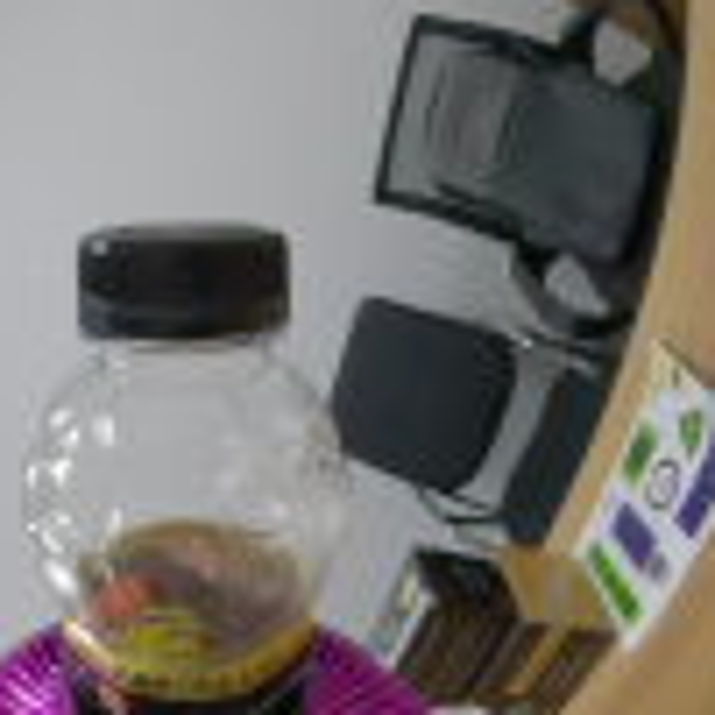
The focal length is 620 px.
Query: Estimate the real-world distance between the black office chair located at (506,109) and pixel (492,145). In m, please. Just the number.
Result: 0.07
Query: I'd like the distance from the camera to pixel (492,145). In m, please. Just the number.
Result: 1.03
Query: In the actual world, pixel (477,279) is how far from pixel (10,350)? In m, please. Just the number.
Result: 1.28
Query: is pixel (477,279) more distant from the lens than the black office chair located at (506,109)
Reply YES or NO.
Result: YES
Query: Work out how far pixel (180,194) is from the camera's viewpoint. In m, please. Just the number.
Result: 1.48
